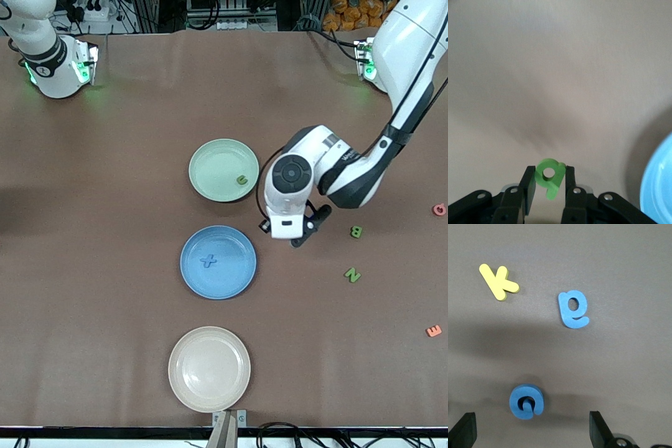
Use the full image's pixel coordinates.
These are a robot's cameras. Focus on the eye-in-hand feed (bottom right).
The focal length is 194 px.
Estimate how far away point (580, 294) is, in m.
0.17
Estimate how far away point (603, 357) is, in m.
0.18
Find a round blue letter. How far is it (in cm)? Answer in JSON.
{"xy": [527, 401], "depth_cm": 17.8}
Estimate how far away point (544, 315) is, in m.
0.17
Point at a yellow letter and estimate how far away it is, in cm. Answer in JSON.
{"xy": [499, 282], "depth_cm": 16.3}
